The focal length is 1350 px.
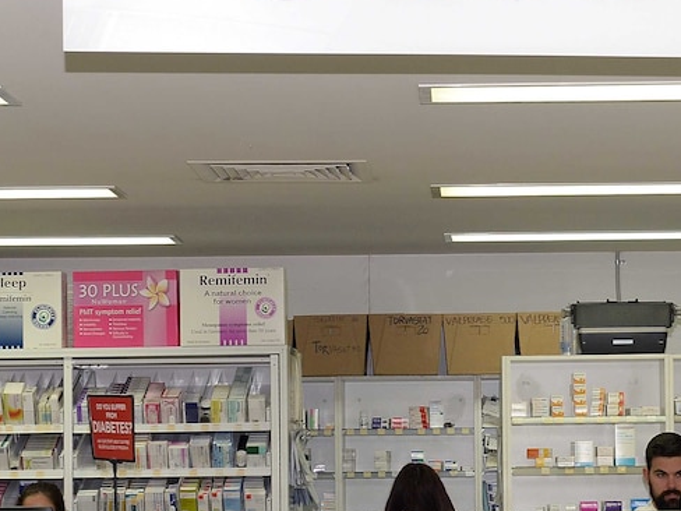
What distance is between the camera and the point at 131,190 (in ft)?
24.6

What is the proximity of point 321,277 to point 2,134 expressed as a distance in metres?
4.47

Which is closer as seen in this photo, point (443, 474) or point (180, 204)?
point (180, 204)

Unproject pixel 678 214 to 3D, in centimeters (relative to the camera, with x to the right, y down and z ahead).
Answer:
(212, -26, 839)

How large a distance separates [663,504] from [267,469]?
7.15 ft

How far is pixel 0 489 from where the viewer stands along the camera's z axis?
778 cm

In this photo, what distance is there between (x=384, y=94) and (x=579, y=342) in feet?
11.4

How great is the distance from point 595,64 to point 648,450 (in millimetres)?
4983

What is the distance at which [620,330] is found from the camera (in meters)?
8.27

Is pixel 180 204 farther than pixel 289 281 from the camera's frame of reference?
No

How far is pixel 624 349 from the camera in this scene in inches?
326

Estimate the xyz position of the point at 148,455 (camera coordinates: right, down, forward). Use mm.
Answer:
(-1066, 1115, 7577)

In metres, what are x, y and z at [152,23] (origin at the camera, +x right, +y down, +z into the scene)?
(-0.28, -0.35, 2.08)

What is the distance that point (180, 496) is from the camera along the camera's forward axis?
758cm

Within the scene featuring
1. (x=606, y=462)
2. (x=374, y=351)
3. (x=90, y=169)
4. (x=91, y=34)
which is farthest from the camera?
(x=374, y=351)

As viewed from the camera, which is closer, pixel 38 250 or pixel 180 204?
pixel 180 204

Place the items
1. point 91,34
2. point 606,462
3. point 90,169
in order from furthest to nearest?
point 606,462, point 90,169, point 91,34

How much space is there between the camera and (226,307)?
24.7ft

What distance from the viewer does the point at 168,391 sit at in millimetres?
7730

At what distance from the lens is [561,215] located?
27.6 ft

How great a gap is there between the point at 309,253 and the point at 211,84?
5.11 metres

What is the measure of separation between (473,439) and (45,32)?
6.08 m

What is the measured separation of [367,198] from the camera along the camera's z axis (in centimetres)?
778
